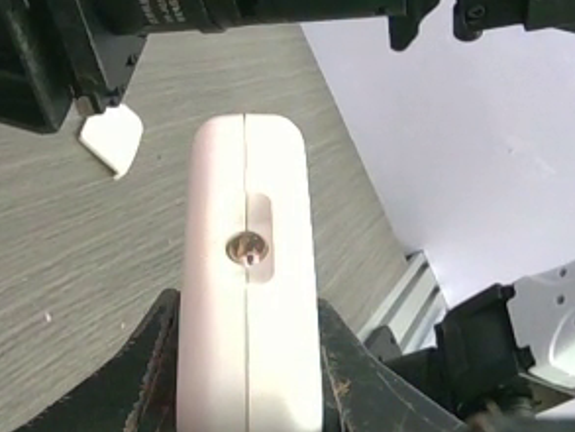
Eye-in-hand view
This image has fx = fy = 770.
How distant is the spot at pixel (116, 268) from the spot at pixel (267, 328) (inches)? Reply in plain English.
The spot at pixel (267, 328) and the spot at pixel (116, 268) sit about 12.4in from each other.
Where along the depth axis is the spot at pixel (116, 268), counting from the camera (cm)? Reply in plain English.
The spot at pixel (116, 268) has a depth from the camera of 39.2cm.
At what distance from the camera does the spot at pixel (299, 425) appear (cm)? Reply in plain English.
The camera sees the spot at pixel (299, 425) at a depth of 8.4cm.
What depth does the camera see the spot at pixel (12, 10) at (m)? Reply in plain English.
The depth of the spot at pixel (12, 10) is 0.247m.
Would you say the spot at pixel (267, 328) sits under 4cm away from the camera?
No
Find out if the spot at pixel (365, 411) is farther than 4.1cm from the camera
Yes
